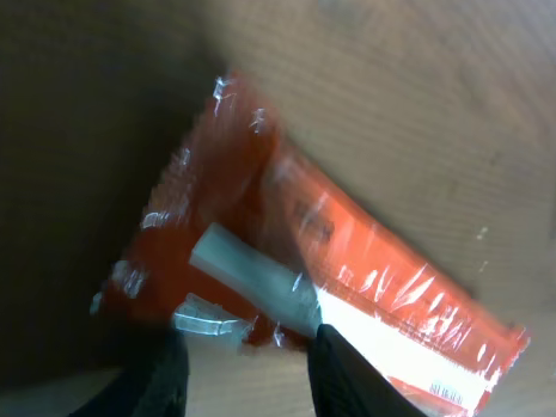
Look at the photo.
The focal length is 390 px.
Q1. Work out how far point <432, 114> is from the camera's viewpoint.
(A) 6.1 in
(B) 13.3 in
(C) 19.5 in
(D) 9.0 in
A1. (A) 6.1 in

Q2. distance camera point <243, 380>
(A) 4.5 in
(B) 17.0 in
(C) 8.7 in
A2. (A) 4.5 in

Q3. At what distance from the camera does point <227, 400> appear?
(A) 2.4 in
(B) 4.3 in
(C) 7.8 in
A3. (B) 4.3 in

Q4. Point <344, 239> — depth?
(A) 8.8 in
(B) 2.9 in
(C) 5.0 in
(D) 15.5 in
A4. (C) 5.0 in

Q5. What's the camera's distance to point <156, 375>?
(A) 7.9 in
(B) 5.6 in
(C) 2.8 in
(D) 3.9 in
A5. (C) 2.8 in

